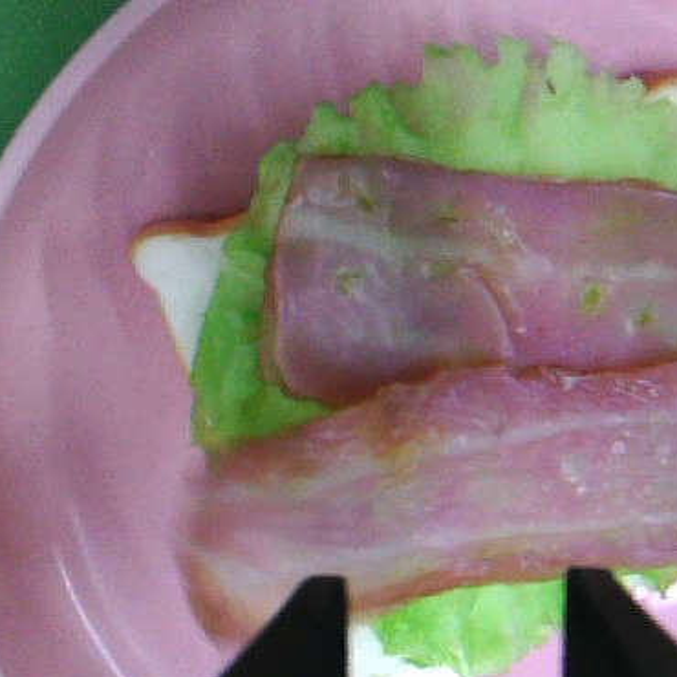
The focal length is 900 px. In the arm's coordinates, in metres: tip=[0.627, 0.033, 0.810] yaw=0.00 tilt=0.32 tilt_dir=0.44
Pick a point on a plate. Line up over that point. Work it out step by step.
Plate: at (61, 456)
Going straight down, the gripper lands at: (372, 516)
Gap right in the picture: about -0.053 m
Gap up in the picture: about 0.009 m
Picture right, in the arm's axes = (cos(yaw), sin(yaw)) = (cos(0.00), sin(0.00)) = (1.000, 0.000)
Picture up, in the arm's axes = (-sin(yaw), cos(yaw)) = (0.000, 1.000)
Move = gap right * picture right + gap up * picture up = -0.053 * (1.000, 0.000) + 0.009 * (0.000, 1.000) = (-0.053, 0.009) m
Target = tip + move = (0.627, 0.033) + (-0.053, 0.009) = (0.574, 0.042) m
Distance to move = sqrt((-0.053)^2 + 0.009^2) = 0.054 m
Lined up already (within 0.02 m)? 0.054 >= 0.02, so no
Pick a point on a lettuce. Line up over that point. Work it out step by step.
Lettuce: at (516, 114)
Going straight down, the gripper lands at: (372, 516)
Gap right in the picture: about 0.027 m
Gap up in the picture: about 0.071 m
Picture right, in the arm's axes = (cos(yaw), sin(yaw)) = (cos(0.00), sin(0.00)) = (1.000, 0.000)
Picture up, in the arm's axes = (-sin(yaw), cos(yaw)) = (0.000, 1.000)
Move = gap right * picture right + gap up * picture up = 0.027 * (1.000, 0.000) + 0.071 * (0.000, 1.000) = (0.027, 0.071) m
Target = tip + move = (0.627, 0.033) + (0.027, 0.071) = (0.654, 0.104) m
Distance to move = sqrt(0.027^2 + 0.071^2) = 0.076 m
Lined up already (within 0.02 m)? 0.076 >= 0.02, so no
